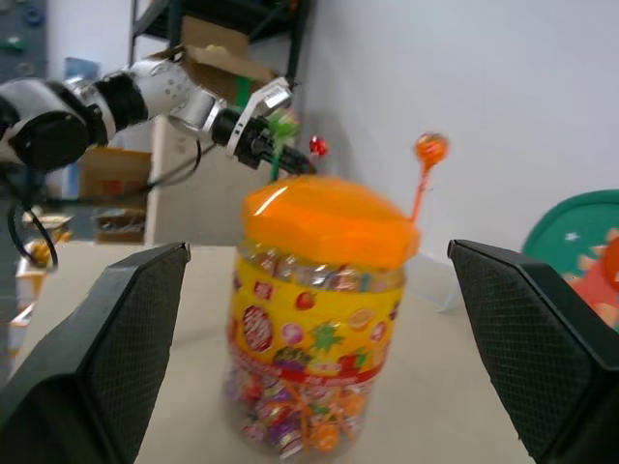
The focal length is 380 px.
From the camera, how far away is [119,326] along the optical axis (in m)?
0.065

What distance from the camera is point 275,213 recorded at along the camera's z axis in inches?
10.18

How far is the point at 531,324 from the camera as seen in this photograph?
0.224ft

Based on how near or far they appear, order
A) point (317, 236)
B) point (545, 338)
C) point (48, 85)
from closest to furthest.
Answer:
point (545, 338) < point (317, 236) < point (48, 85)

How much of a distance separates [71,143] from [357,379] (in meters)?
0.325

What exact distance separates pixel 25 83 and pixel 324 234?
303mm

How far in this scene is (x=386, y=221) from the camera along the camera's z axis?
270 mm

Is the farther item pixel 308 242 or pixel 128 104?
pixel 128 104

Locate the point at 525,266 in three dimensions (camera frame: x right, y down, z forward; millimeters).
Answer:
(44, 7, 74)

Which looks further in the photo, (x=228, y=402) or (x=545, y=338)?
(x=228, y=402)

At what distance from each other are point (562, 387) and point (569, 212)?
1.918 feet

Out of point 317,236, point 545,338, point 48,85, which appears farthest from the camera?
point 48,85

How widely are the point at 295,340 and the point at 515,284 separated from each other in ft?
0.677

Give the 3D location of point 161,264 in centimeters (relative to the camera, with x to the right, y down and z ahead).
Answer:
(-3.2, 0.8, 8.5)

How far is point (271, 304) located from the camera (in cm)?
26.4

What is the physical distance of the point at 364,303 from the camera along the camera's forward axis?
26.4 cm

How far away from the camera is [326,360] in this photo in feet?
0.878

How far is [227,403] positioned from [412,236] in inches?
8.14

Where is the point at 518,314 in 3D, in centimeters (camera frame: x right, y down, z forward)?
(4.1, 1.6, 7.2)

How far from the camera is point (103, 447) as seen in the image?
0.062 m

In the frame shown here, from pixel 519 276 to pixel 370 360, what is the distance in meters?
0.231

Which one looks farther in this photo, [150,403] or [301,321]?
[301,321]

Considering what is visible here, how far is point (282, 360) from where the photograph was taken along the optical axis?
268mm
